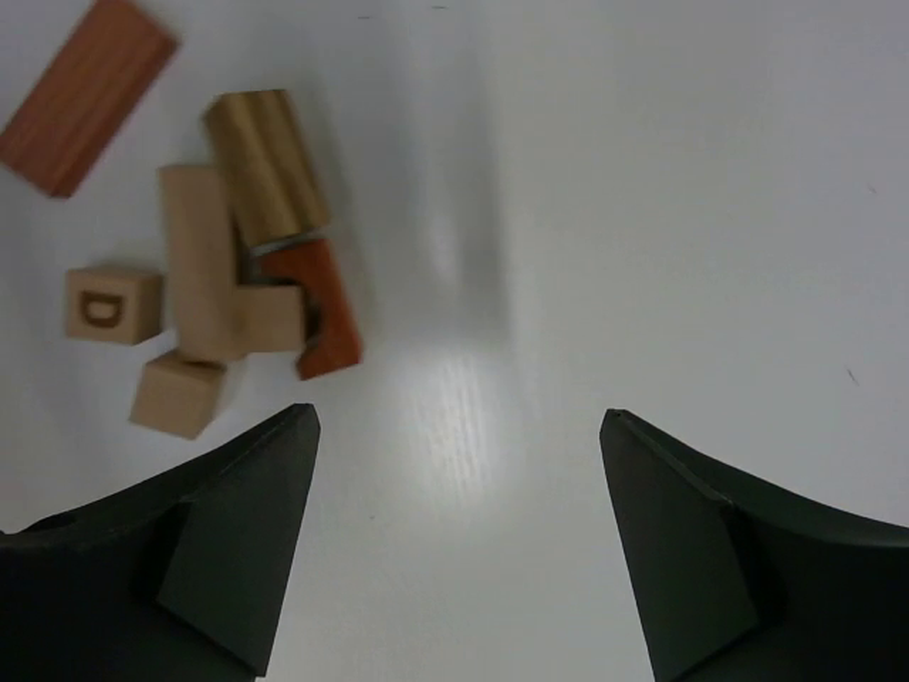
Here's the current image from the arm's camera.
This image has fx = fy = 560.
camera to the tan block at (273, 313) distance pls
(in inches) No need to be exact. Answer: I'd say 10 inches.
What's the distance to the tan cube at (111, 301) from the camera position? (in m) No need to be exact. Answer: Around 0.24 meters.
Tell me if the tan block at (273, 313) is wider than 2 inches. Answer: nope
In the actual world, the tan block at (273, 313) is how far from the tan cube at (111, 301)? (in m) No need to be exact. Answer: They're about 0.07 meters apart.
